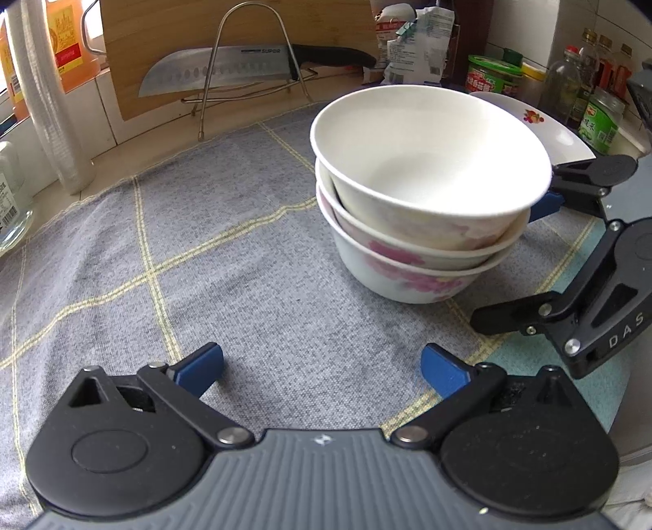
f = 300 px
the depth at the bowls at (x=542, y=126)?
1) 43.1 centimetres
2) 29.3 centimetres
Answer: 2) 29.3 centimetres
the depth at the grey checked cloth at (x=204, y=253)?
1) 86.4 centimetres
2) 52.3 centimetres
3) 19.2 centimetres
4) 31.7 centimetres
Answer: 3) 19.2 centimetres
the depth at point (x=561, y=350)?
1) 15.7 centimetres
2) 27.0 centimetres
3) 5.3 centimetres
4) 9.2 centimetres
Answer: 4) 9.2 centimetres
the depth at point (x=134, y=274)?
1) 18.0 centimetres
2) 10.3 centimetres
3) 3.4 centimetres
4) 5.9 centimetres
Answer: 1) 18.0 centimetres
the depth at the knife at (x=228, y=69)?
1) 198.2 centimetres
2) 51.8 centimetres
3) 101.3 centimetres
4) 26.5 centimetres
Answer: 4) 26.5 centimetres
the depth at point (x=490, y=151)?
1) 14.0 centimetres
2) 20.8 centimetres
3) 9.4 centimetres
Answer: 1) 14.0 centimetres
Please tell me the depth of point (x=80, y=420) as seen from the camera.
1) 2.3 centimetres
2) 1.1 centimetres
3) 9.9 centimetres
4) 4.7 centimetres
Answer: 4) 4.7 centimetres
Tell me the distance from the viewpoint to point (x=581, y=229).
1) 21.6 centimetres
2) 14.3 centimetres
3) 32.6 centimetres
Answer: 1) 21.6 centimetres
